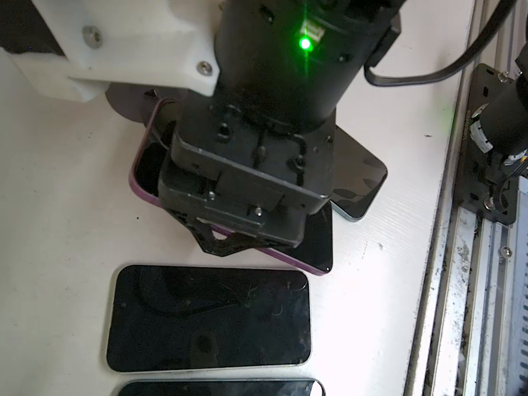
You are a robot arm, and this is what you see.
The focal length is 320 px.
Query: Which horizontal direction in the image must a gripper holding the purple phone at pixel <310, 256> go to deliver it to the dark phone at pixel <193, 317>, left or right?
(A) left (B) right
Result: A
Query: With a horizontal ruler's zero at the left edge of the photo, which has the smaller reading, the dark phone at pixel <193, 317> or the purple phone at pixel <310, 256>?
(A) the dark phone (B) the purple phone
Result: A
